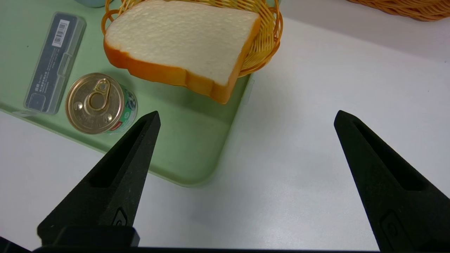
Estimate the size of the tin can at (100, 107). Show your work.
Physical size ≈ 6.4 cm
Edges: (100, 132), (101, 73)
Size in the image = √((101 − 100)² + (132 − 73)²) = 59 px
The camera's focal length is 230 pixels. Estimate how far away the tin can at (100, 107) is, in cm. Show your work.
Depth = focal length × physical size / size in the image = 230 × 6.4 / 59 = 24.9 cm
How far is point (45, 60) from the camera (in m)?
0.27
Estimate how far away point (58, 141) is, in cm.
27.9
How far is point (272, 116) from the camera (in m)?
0.26
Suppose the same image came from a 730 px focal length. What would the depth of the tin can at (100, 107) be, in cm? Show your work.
Depth = focal length × physical size / size in the image = 730 × 6.4 / 59 = 79.2 cm
